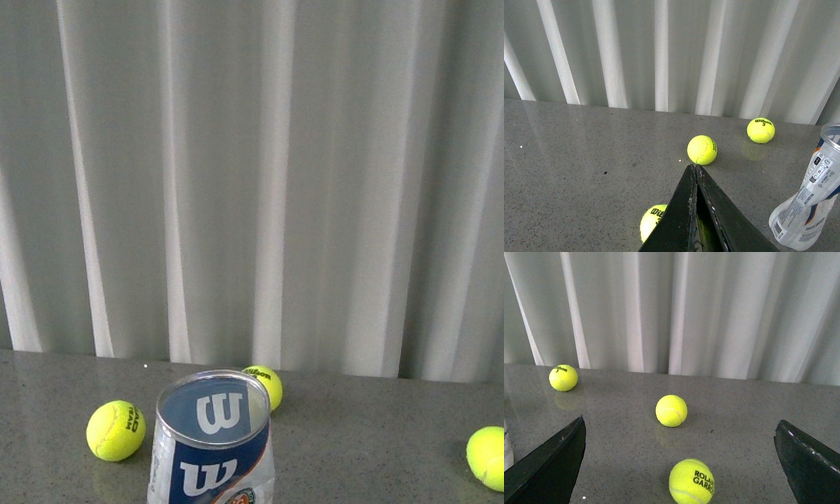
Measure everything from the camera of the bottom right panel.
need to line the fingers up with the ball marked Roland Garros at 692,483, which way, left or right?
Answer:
right
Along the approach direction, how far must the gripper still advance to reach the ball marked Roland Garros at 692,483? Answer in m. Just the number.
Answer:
0.119
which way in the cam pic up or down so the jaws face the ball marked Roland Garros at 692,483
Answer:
down
